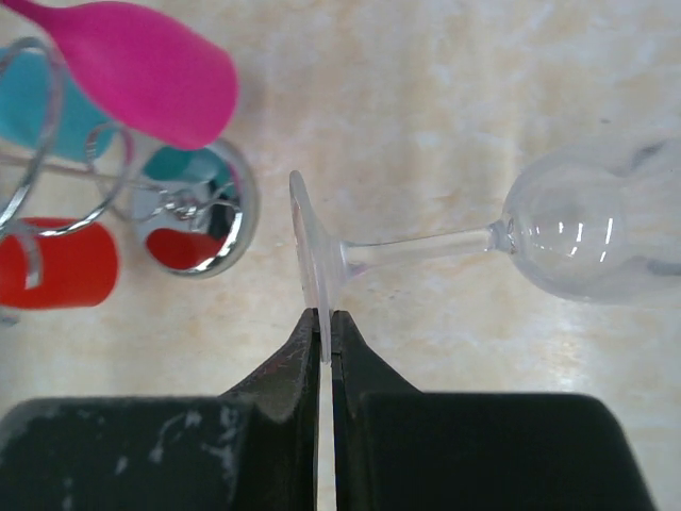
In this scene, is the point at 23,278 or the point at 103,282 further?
the point at 103,282

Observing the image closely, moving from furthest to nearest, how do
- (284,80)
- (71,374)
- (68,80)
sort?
(71,374) > (284,80) > (68,80)

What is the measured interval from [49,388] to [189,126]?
41.9 cm

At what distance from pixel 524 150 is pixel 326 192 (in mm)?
174

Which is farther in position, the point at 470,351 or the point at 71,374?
the point at 71,374

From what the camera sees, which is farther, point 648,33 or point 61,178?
point 61,178

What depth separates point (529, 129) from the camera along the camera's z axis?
0.336 metres

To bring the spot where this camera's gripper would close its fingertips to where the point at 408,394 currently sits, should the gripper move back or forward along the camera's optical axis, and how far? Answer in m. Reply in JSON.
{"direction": "back", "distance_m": 0.114}

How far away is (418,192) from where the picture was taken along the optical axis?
0.365m

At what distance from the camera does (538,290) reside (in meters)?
0.333

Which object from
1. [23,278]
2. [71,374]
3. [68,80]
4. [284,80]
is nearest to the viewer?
[23,278]

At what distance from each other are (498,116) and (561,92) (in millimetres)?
50

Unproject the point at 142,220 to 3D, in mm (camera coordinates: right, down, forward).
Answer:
(-210, -40, 440)

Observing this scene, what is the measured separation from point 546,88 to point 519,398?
365 millimetres

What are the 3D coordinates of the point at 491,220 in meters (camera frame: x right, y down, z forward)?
(0.125, -0.032, 0.345)

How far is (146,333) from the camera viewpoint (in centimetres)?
46.0

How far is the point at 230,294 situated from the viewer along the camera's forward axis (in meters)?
0.425

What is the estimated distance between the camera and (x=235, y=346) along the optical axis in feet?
1.390

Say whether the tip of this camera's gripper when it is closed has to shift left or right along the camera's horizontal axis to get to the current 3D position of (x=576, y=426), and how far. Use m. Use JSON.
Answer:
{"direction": "right", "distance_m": 0.022}

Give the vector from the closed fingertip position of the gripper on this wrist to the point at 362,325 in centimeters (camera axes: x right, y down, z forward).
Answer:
(2.4, 4.0, 23.2)

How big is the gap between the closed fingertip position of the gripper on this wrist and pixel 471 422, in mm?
117

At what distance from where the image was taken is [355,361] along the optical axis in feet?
0.311

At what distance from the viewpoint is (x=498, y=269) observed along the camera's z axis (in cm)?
34.4

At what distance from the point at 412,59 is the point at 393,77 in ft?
0.073

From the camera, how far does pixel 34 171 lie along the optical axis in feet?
0.654

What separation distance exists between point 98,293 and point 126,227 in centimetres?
12.9

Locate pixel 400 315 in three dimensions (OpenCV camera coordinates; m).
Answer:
(0.053, 0.050, 0.370)
